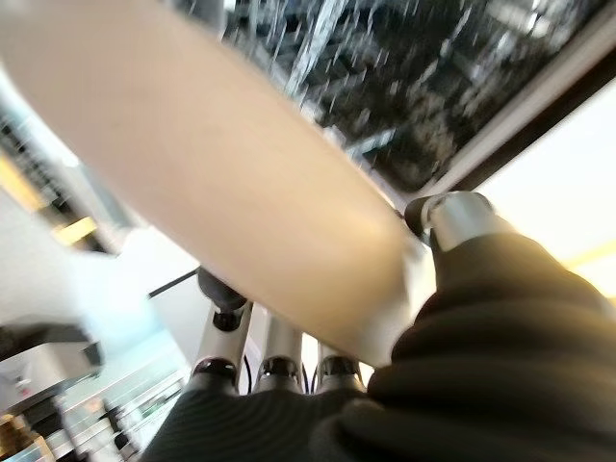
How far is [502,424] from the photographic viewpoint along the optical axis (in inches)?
1.58

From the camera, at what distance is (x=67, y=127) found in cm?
6.1

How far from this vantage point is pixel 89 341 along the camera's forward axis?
1500mm

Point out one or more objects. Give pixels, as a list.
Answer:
- plate (221,183)
